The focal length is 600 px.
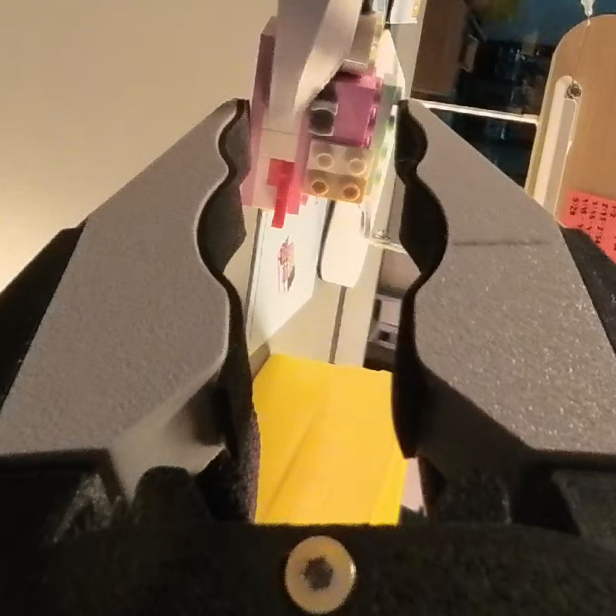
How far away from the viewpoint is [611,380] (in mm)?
74

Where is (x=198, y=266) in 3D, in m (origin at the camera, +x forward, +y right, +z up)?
(0.089, -0.016, 0.007)

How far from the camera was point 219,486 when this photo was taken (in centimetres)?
30.2

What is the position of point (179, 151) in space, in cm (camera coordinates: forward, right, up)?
(10.9, -2.4, 3.0)

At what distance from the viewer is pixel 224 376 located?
0.251 ft

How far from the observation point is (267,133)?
136 mm

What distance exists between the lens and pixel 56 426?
2.84 inches

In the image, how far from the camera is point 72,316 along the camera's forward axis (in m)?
0.083

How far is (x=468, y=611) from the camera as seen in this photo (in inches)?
2.17

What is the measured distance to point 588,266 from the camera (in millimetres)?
87

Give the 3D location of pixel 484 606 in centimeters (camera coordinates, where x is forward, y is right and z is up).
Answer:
(5.5, 1.4, -2.2)

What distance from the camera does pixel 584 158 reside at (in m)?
0.478
